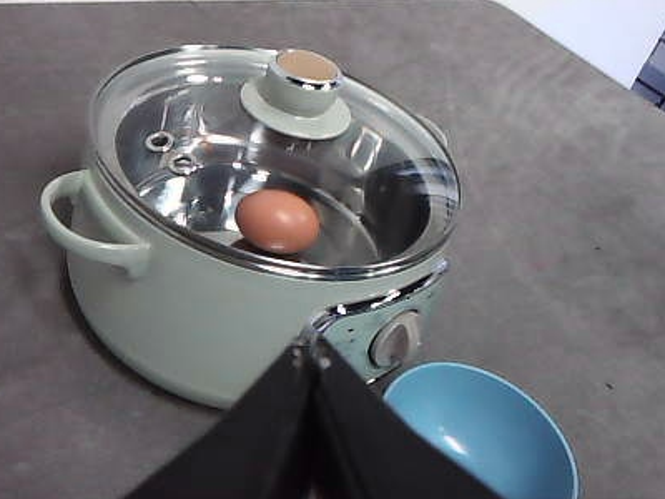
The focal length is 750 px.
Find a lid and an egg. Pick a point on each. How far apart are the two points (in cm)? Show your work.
Lid: at (200, 127), depth ≈ 51.5 cm
Egg: at (276, 222), depth ≈ 51.8 cm
Offset in the image plane ≈ 8.3 cm
Depth offset = 51.8 − 51.5 = 0.3 cm
Straight-line distance = √(offset in the image plane² + depth offset²) = √(8.3² + 0.3²) = 8.3 cm
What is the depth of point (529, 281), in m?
0.661
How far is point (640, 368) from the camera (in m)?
0.608
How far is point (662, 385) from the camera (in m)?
0.599
